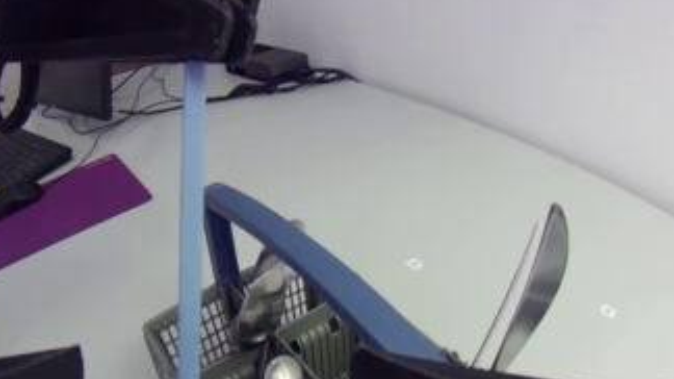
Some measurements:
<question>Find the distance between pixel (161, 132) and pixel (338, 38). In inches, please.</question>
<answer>approximately 18.4 inches</answer>
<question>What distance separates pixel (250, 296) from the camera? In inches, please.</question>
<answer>approximately 10.1 inches</answer>
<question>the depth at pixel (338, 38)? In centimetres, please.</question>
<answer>approximately 108.7 centimetres</answer>
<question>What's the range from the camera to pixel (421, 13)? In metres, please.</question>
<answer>approximately 0.860 metres</answer>
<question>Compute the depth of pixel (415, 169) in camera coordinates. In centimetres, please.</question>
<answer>approximately 72.0 centimetres</answer>
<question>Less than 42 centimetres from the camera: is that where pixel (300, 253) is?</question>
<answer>yep</answer>
